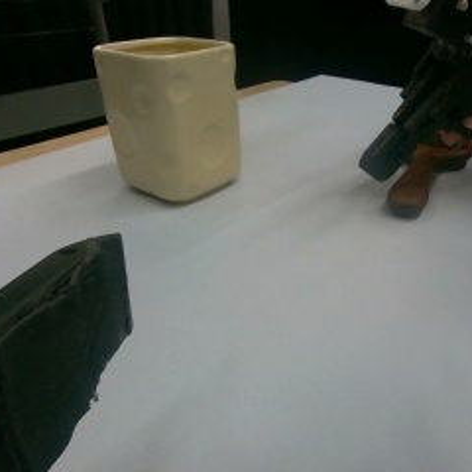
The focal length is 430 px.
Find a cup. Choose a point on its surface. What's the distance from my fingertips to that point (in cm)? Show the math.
Where the fingertips would meet: pixel (335, 264), depth ≈ 11.4 cm
Cup: pixel (170, 113), depth ≈ 29.2 cm
Ahead = object depth - fingertip depth = 29.2 - 11.4 = 17.8 cm
Right of the fingertips ≈ -9.8 cm
Down from the fingertips ≈ -9.2 cm
Distance = √(ahead² + right² + down²) = √(17.8² + (-9.8)² + (-9.2)²) = 22.3 cm
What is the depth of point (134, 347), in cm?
21.0
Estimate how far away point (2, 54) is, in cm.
147.0
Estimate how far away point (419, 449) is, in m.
0.17
